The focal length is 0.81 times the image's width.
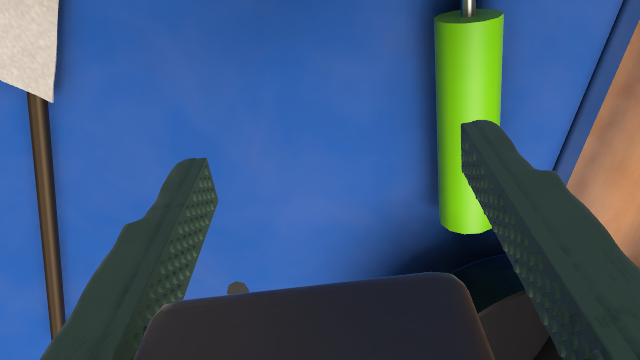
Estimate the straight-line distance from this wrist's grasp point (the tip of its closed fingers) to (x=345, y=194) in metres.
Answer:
0.104

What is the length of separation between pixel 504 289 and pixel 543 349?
12.3cm

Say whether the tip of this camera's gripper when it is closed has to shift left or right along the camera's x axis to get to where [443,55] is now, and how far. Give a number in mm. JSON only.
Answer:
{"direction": "right", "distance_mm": 47}

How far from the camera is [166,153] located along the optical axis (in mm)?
261

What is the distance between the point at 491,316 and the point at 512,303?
14 mm

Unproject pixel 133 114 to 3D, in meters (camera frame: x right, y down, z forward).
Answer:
(-0.090, -0.032, 0.251)

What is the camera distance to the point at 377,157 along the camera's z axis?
0.859 ft

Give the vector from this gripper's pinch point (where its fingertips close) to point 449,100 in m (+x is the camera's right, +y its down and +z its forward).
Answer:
(0.051, -0.029, 0.055)

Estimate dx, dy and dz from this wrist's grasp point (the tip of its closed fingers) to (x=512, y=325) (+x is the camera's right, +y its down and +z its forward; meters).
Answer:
(0.109, 0.092, 0.140)

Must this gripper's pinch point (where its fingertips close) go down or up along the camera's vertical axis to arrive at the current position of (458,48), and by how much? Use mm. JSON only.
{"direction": "up", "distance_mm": 48}

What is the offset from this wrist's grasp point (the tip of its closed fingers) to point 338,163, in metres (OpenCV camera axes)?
(0.005, -0.003, 0.095)

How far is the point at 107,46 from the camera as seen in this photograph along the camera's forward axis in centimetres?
23.6

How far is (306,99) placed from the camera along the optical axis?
24.8 cm

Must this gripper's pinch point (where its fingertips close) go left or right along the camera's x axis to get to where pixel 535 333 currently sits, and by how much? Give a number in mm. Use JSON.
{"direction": "right", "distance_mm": 129}

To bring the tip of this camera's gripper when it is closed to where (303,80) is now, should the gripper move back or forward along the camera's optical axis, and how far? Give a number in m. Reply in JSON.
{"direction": "forward", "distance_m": 0.075}

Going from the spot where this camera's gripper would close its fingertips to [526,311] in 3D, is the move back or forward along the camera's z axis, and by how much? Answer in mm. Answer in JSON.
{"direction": "forward", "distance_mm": 138}

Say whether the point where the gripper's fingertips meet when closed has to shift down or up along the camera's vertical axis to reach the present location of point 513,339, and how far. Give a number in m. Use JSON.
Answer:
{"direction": "down", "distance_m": 0.103}

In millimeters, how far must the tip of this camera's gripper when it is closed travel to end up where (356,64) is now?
87

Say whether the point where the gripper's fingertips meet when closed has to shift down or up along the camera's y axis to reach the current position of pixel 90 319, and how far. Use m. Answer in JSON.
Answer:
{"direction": "down", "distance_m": 0.033}
